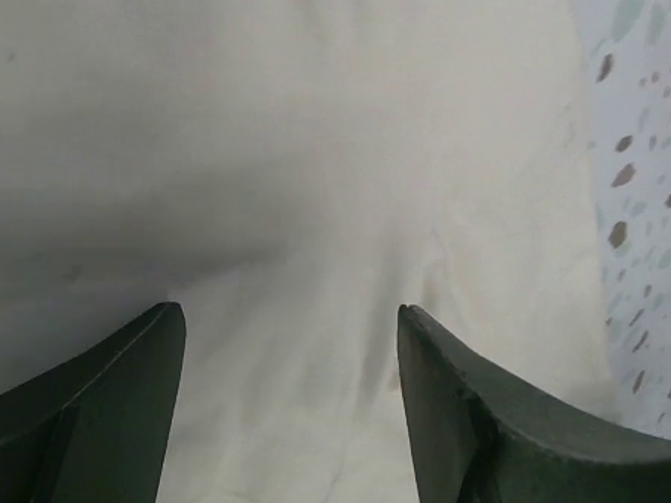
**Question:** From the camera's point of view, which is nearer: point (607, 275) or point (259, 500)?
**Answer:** point (259, 500)

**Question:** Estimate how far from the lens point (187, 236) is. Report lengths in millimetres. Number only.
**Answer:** 156

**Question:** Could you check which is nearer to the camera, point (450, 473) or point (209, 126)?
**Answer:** point (450, 473)

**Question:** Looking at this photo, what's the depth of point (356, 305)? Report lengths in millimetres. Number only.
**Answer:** 210

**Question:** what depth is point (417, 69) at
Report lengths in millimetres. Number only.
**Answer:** 185

